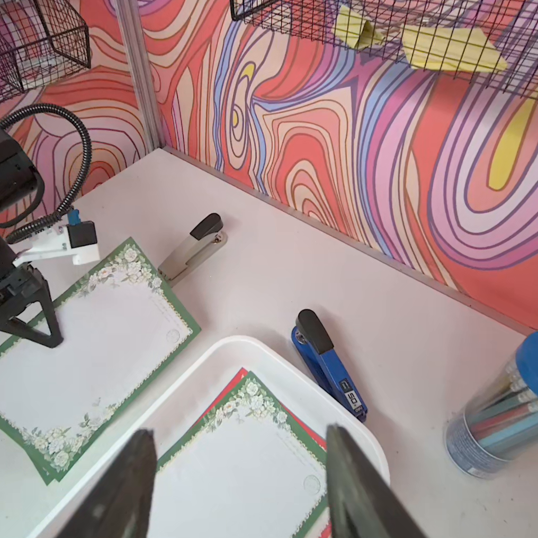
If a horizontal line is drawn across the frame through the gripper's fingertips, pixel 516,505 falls below it.
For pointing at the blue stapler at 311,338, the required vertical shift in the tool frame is down.
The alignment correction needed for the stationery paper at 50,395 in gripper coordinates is 9.6 inches left and 10.6 inches down.
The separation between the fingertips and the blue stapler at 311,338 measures 16.8 inches.
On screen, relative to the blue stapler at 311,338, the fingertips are lower.
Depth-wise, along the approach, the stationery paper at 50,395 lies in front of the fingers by 10.0 inches.
